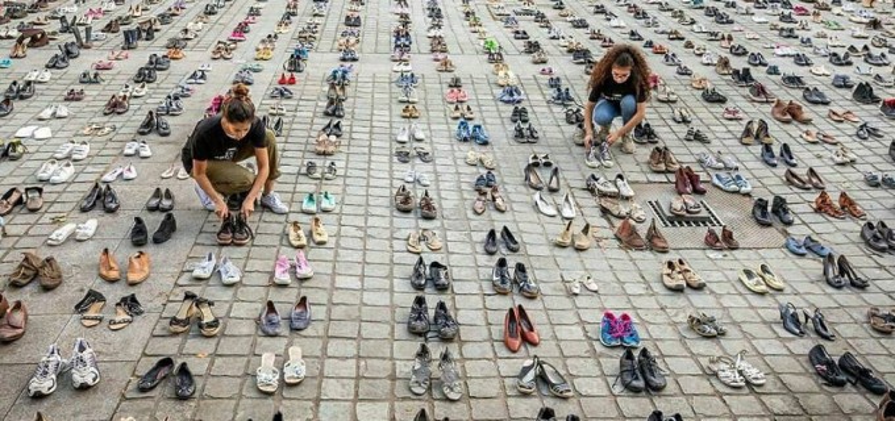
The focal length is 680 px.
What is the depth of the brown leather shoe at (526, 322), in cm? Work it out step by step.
Edge pixels: (516, 306), (536, 346)
True span parallel to the image plane ~ 39.2 cm
Apparent span = sqrt((536 - 516)**2 + (346 - 306)**2) = 45 px
Depth = focal length * true span / apparent span = 680 * 39.2 / 45 = 592.4 cm
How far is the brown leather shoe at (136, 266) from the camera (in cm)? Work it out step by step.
Edge pixels: (138, 251), (138, 284)
True span parallel to the image plane ~ 31.5 cm
Apparent span = 284 - 251 = 33 px
Depth = focal length * true span / apparent span = 680 * 31.5 / 33 = 649.1 cm
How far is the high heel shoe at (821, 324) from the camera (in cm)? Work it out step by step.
Edge pixels: (814, 309), (833, 340)
True span parallel to the image plane ~ 33.5 cm
Apparent span = sqrt((833 - 814)**2 + (340 - 309)**2) = 36 px
Depth = focal length * true span / apparent span = 680 * 33.5 / 36 = 632.8 cm
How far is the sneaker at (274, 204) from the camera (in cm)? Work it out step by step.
Edge pixels: (266, 194), (282, 214)
True span parallel to the image plane ~ 28.8 cm
Apparent span = sqrt((282 - 266)**2 + (214 - 194)**2) = 26 px
Depth = focal length * true span / apparent span = 680 * 28.8 / 26 = 753.2 cm
